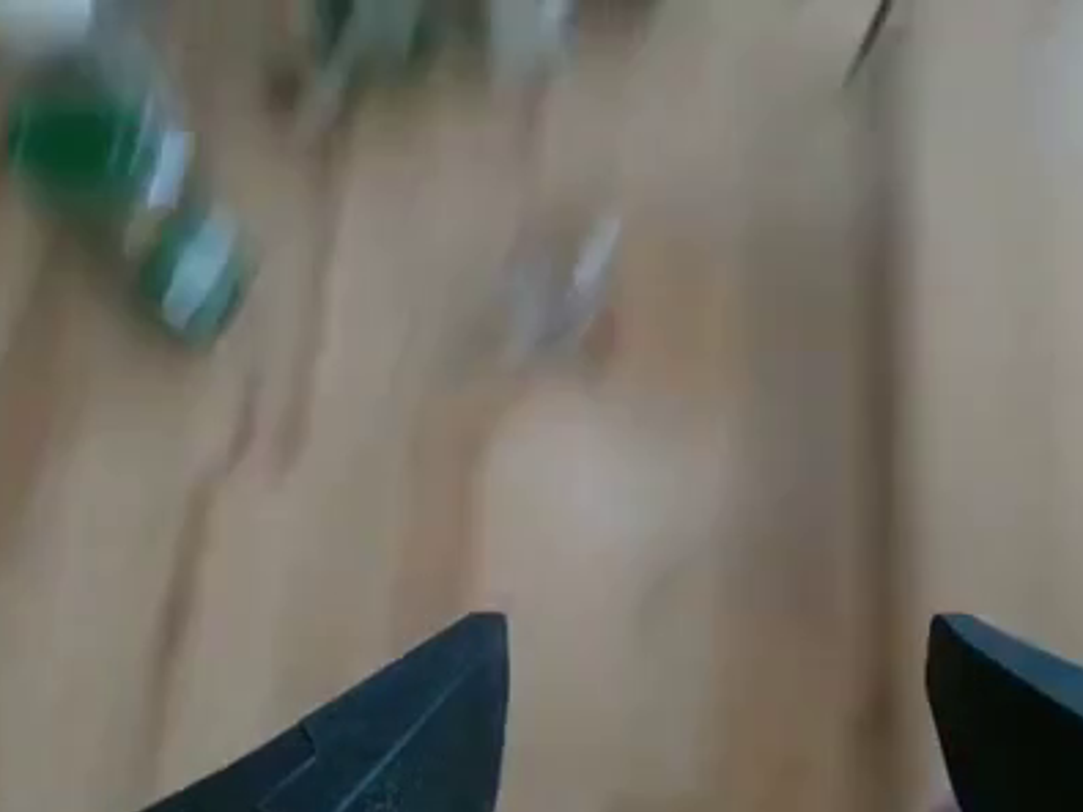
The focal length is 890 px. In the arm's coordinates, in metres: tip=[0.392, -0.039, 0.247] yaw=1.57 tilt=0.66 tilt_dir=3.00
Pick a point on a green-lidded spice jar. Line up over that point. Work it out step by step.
Green-lidded spice jar: pixel (108, 165)
Going straight down, the gripper lands at: (597, 729)
Offset right in the picture ≈ -0.168 m
Offset up in the picture ≈ 0.172 m
Picture right, in the arm's axes = (cos(yaw), sin(yaw)) = (cos(1.57), sin(1.57)) = (0.001, 1.000)
Picture up, in the arm's axes = (-sin(yaw), cos(yaw)) = (-1.000, 0.001)
Move = offset right · picture right + offset up · picture up = -0.168 · (0.001, 1.000) + 0.172 · (-1.000, 0.001) = (-0.172, -0.168) m
New position = tip + move = (0.392, -0.039) + (-0.172, -0.168) = (0.220, -0.207) m
Length of the move = √((-0.172)² + (-0.168)²) = 0.240 m
Lined up to begin with (within 0.02 m)? 0.240 ≥ 0.02, so no
